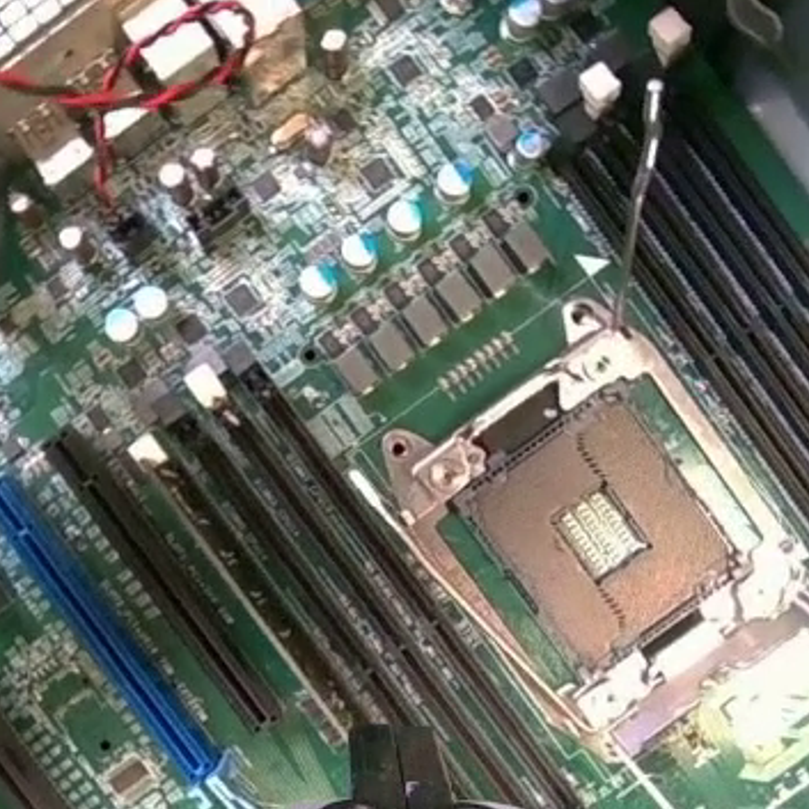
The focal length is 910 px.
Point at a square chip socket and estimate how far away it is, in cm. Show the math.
Pixel: (601, 528)
Edges: (499, 399), (702, 670)
Apparent span = √((702 − 499)² + (670 − 399)²) = 339 px
True span ≈ 8.3 cm
Distance = focal length × true span ÷ apparent span = 910 × 8.3 ÷ 339 = 22.3 cm
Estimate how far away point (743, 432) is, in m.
0.23
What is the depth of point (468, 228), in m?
0.23
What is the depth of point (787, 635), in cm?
21.5
